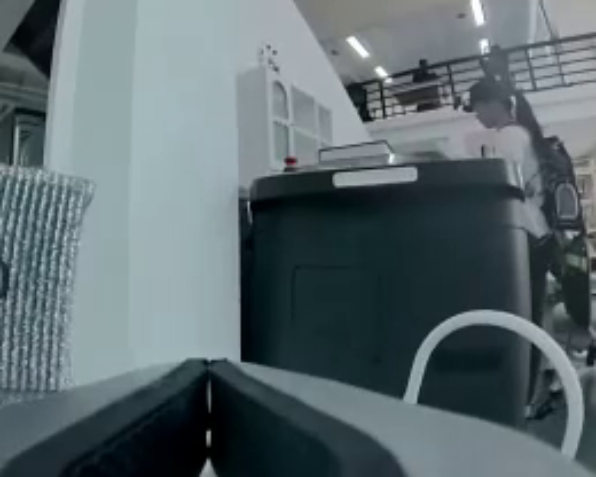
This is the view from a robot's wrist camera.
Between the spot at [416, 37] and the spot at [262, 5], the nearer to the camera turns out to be the spot at [262, 5].
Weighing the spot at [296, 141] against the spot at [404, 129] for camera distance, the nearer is the spot at [296, 141].
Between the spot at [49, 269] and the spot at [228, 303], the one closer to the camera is the spot at [49, 269].
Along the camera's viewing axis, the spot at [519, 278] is 0.6 m out.
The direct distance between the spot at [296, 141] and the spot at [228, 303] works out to 1.9 m.
